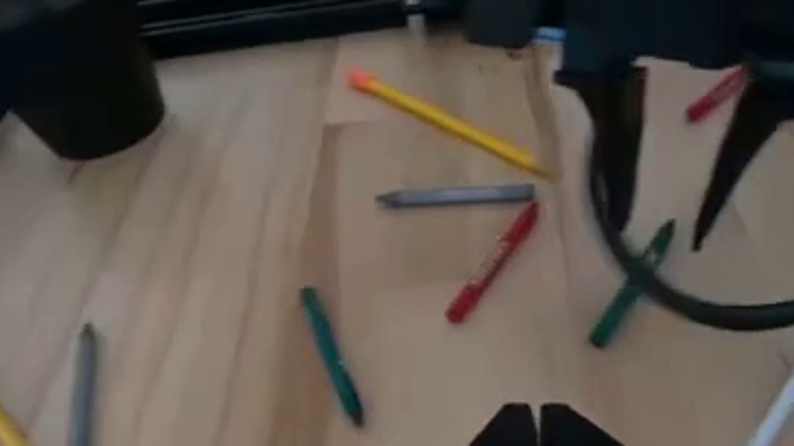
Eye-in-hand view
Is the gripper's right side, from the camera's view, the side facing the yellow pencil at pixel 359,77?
No
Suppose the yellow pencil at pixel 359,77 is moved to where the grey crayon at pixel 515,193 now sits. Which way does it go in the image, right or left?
Right
